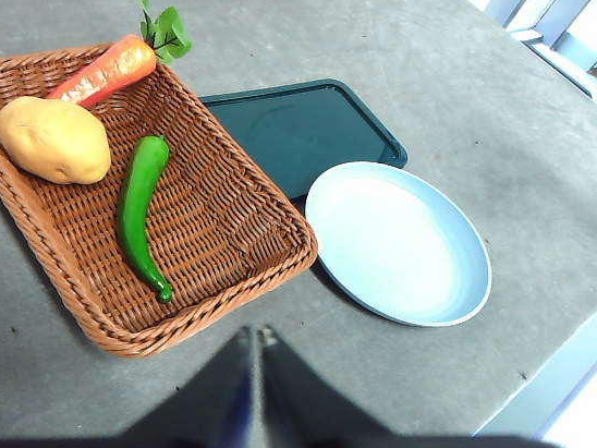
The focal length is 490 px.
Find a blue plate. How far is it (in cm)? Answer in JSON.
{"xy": [396, 241], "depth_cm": 51.8}
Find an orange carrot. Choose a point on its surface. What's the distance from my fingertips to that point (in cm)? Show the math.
Where the fingertips would meet: at (256, 341), depth ≈ 13.3 cm
Orange carrot: at (108, 72), depth ≈ 44.4 cm
Ahead = object depth - fingertip depth = 44.4 - 13.3 = 31.1 cm
Right of the fingertips ≈ -13.2 cm
Down from the fingertips ≈ -17.8 cm
Distance = √(ahead² + right² + down²) = √(31.1² + (-13.2)² + (-17.8)²) = 38.2 cm
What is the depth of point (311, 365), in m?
0.404
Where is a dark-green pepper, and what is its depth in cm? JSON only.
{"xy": [136, 212], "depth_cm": 40.2}
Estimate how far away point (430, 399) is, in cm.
41.8
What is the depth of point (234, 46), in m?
0.651
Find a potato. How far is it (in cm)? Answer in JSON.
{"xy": [52, 140], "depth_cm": 37.6}
